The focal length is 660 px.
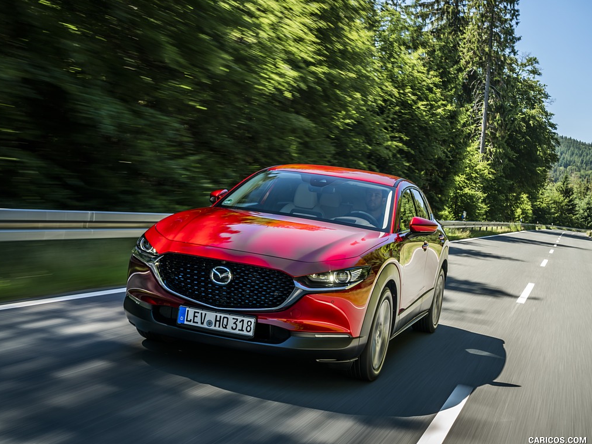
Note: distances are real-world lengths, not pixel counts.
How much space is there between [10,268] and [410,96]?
63.8 ft

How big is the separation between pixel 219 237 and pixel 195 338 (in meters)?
0.69

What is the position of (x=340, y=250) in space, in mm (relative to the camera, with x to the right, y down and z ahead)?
(301, 192, 4434)

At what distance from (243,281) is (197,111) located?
8377mm

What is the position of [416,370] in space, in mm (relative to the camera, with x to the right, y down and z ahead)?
(985, 1212, 5354)

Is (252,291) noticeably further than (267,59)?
No

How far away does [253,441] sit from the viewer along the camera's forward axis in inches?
132

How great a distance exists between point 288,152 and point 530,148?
4100cm

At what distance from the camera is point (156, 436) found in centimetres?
326

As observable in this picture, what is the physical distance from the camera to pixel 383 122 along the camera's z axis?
1987 centimetres

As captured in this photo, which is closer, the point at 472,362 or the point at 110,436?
the point at 110,436

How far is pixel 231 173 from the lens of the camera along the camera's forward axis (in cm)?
1393

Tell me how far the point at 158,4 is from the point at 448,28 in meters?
37.4

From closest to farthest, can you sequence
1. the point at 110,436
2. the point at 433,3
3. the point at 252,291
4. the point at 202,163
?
the point at 110,436
the point at 252,291
the point at 202,163
the point at 433,3

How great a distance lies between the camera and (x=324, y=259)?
4.28 m

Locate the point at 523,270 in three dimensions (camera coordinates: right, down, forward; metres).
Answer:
(5.44, 1.17, 15.72)

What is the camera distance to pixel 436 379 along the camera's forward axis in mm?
5174

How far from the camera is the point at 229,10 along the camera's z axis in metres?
10.4

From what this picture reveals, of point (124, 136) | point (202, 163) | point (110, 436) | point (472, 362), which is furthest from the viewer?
point (202, 163)

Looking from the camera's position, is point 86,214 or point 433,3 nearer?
point 86,214

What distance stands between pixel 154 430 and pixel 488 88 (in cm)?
4691

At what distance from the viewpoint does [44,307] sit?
5.66m

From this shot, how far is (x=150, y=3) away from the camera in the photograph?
9.41 metres
